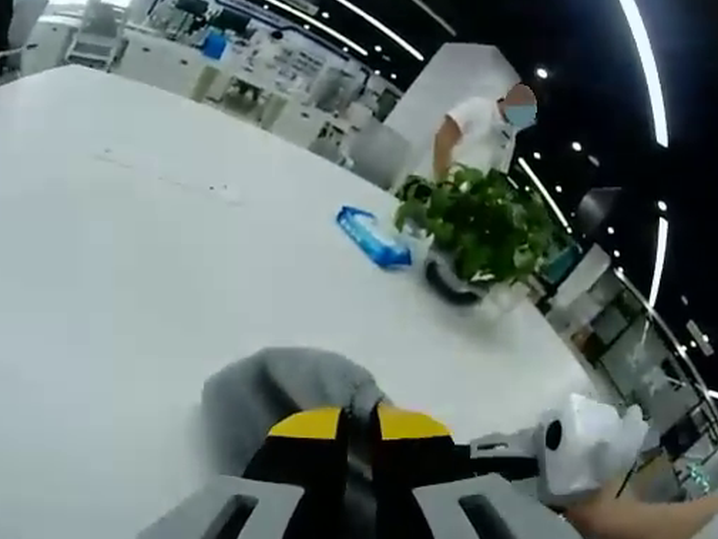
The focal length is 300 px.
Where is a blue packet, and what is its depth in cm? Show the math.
Pixel: (389, 253)
Edge pixels: (342, 209), (403, 265)
Apparent size = √((403 - 342)² + (265 - 209)²) = 83 px
Actual size ≈ 17.8 cm
Depth = focal length · actual size / apparent size = 300 · 17.8 / 83 = 64.3 cm
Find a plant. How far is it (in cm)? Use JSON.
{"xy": [490, 226], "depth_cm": 58.7}
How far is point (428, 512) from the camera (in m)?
0.048
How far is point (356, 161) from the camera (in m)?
2.490
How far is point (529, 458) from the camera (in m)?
0.186
